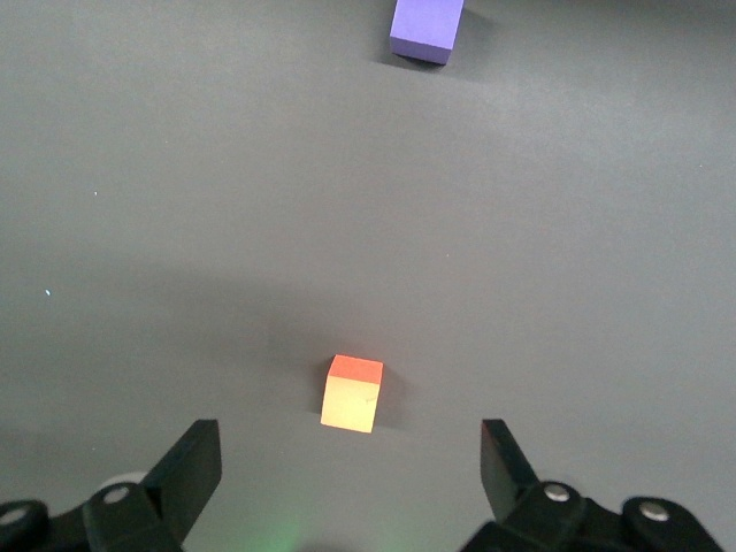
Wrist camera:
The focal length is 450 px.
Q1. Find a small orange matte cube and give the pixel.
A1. x=352, y=393

